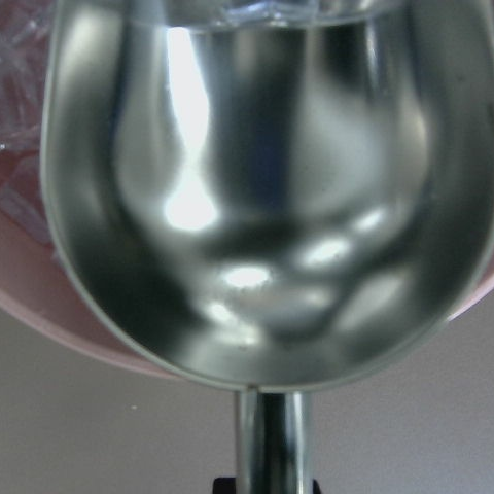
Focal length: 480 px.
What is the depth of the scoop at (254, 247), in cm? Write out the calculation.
Actual size ≈ 9.8 cm
Edges: (58, 247), (492, 247)
Size in pixels = 492 − 58 = 434 px
Depth = focal length × actual size / size in pixels = 480 × 9.8 / 434 = 10.8 cm
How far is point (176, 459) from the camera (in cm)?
23.1
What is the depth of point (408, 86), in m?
0.116
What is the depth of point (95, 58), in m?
0.105
